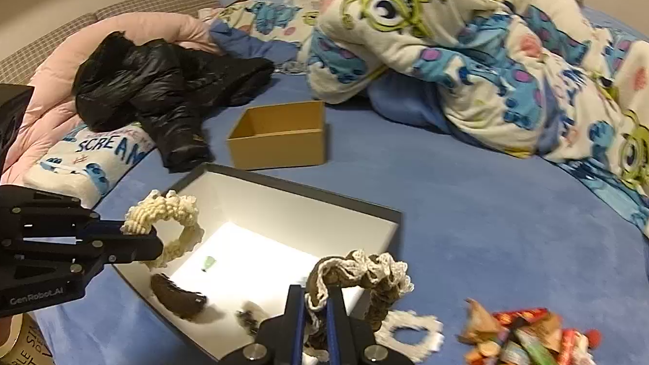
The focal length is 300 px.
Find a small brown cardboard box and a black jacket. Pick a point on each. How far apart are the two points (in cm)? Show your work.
Small brown cardboard box: pixel (277, 140), depth ~ 57.2 cm
Black jacket: pixel (158, 89), depth ~ 68.4 cm
Gap across the image ~ 40.4 cm
Depth gap = 68.4 - 57.2 = 11.2 cm
Total distance = sqrt(gap across the image**2 + depth gap**2) = sqrt(40.4**2 + 11.2**2) = 41.9 cm
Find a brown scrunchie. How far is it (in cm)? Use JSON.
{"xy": [368, 278], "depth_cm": 13.1}
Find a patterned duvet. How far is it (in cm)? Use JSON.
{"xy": [489, 40], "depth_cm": 48.4}
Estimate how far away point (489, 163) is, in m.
0.53
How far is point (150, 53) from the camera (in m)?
0.68
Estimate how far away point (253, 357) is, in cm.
7.6
